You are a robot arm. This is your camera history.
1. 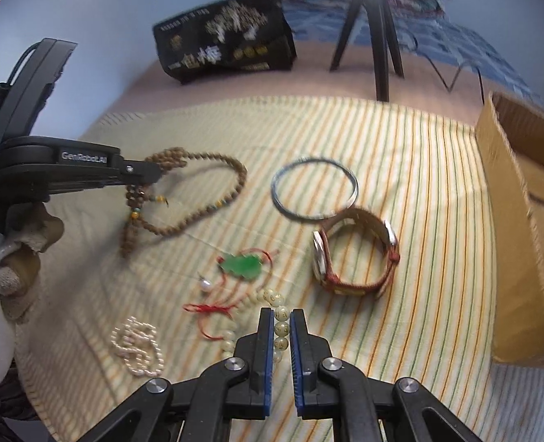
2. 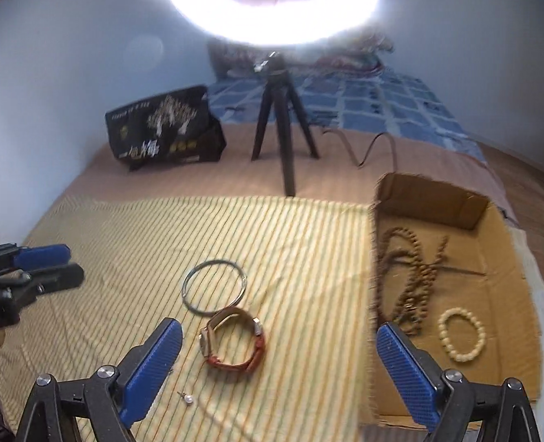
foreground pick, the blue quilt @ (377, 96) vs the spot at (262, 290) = spot at (262, 290)
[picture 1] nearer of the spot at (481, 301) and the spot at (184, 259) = spot at (481, 301)
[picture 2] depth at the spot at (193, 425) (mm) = 154
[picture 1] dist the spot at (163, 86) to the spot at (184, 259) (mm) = 414
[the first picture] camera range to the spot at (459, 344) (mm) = 115
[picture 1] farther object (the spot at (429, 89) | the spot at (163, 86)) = spot at (163, 86)
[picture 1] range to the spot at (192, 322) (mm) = 160
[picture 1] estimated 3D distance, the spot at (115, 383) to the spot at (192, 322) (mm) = 93
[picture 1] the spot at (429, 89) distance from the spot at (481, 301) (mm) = 309
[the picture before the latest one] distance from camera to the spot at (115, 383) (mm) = 141
